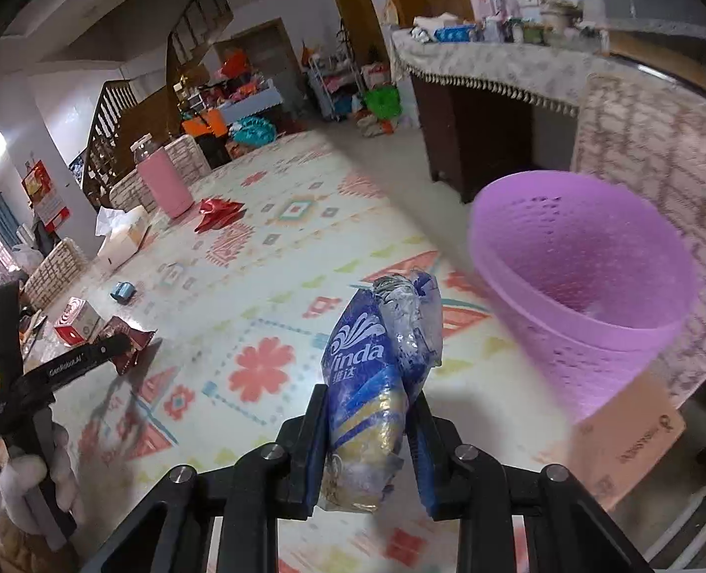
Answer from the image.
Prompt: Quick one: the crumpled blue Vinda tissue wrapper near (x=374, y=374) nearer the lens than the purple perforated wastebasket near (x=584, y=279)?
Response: Yes

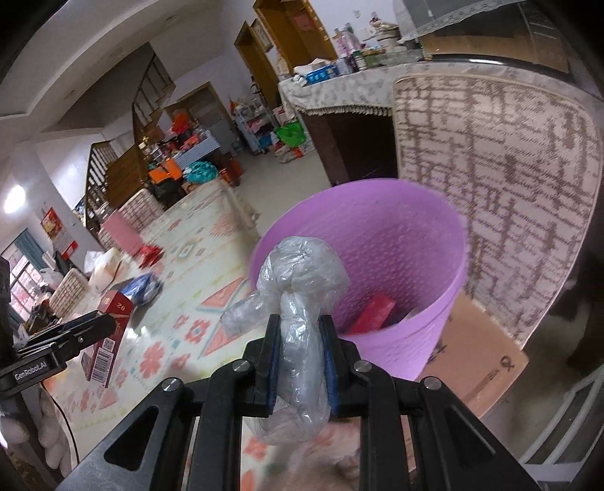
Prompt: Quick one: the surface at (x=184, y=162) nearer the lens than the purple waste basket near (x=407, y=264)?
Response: No

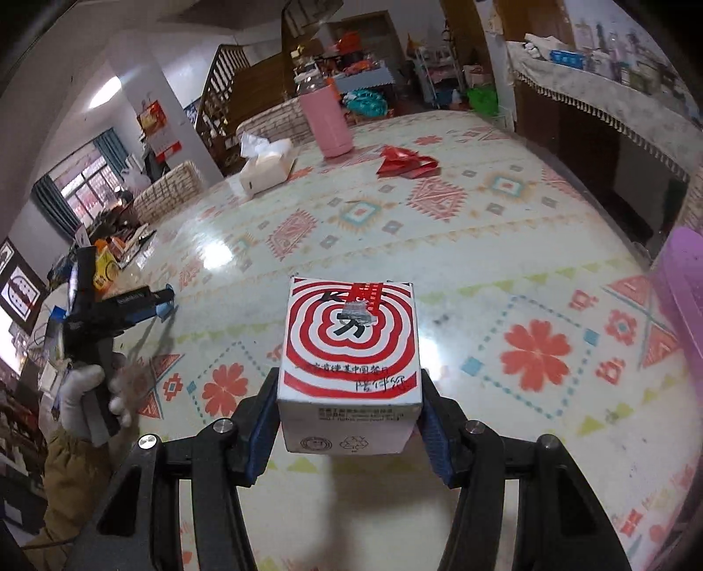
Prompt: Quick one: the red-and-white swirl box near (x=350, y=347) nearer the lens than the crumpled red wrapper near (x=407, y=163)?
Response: Yes

